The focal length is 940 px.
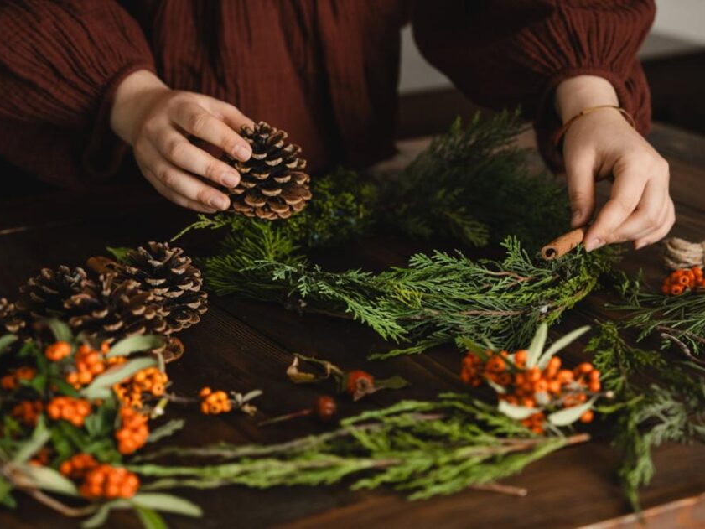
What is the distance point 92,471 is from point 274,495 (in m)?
0.12

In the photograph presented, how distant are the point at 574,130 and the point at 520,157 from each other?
15cm

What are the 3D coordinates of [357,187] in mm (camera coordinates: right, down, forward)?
(6, -94, 1146)

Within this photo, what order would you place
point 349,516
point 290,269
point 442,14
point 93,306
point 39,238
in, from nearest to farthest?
1. point 349,516
2. point 93,306
3. point 290,269
4. point 39,238
5. point 442,14

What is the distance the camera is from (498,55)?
126 centimetres

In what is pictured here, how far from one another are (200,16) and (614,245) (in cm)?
62

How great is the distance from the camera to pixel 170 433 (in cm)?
71

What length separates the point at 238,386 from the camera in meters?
0.79

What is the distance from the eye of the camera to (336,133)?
138 centimetres

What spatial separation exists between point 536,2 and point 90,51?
55cm

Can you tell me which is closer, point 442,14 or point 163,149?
point 163,149

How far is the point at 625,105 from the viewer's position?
116 centimetres

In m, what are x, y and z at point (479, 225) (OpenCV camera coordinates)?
(0.15, -0.05, 1.10)

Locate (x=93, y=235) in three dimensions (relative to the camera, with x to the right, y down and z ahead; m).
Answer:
(-0.31, -0.03, 1.14)

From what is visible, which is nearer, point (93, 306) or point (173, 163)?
point (93, 306)

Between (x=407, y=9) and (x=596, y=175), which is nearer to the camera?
(x=596, y=175)

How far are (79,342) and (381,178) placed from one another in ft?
2.22

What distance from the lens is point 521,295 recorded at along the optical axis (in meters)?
0.91

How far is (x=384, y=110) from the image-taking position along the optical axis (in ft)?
4.60

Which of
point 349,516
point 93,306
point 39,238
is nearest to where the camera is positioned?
point 349,516

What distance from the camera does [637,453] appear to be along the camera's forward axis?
663mm

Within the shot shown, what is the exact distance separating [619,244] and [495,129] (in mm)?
230

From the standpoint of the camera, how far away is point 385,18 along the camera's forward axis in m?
1.35
